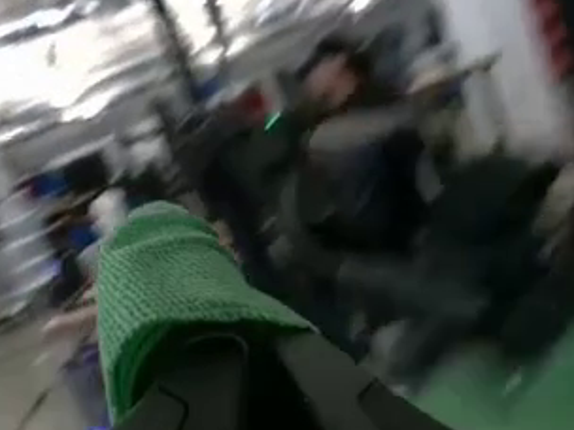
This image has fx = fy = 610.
the depth at the surface at <27, 419>, in m?
about 3.35 m

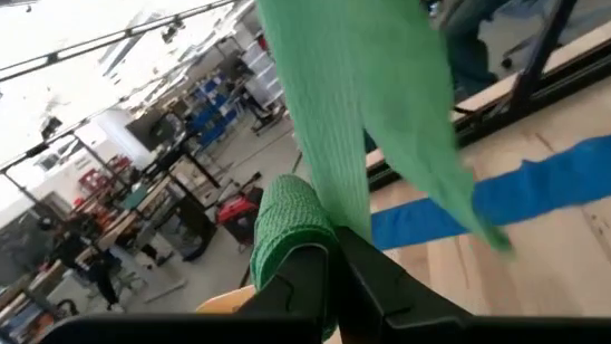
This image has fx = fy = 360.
the depth at the surface at <496, 306>, in m?
about 0.36 m

